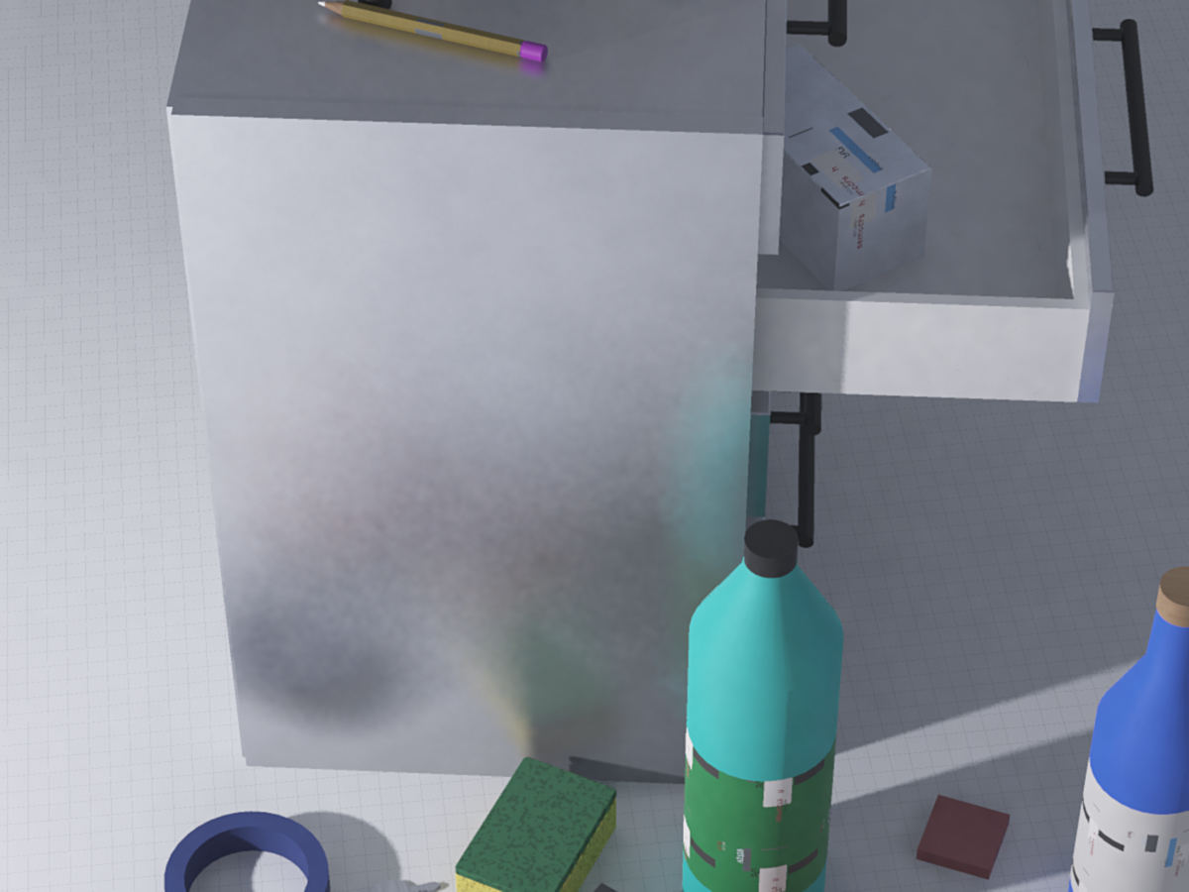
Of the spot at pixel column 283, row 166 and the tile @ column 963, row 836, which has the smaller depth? spot at pixel column 283, row 166
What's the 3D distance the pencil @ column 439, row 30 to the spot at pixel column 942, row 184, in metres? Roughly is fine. 0.4
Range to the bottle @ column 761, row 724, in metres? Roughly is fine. 1.9
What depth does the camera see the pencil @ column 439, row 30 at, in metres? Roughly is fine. 1.8
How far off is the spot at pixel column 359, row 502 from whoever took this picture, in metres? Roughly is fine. 2.0
